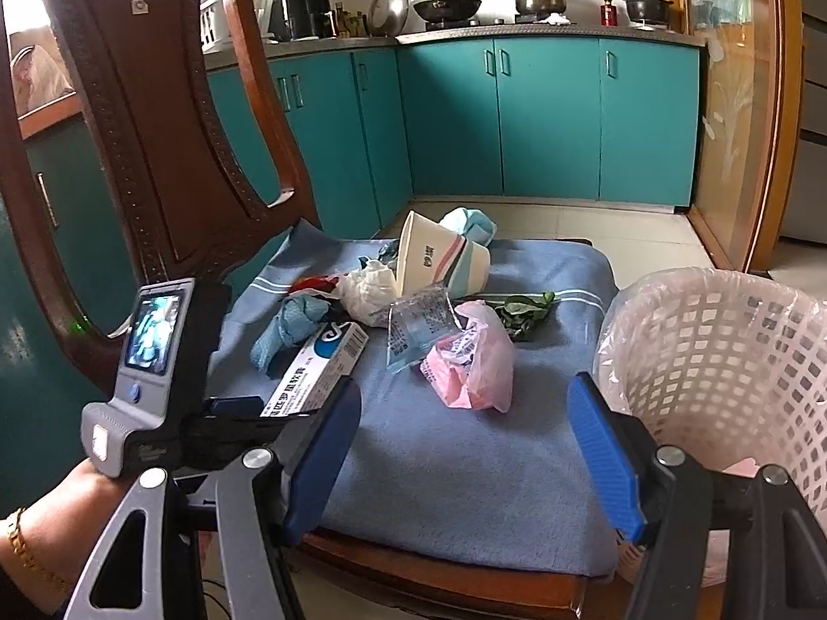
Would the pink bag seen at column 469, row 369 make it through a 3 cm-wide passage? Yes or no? No
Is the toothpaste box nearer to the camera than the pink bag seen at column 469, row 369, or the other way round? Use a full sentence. Of the pink bag seen at column 469, row 369 and the toothpaste box, the one in front from the camera's view is the pink bag.
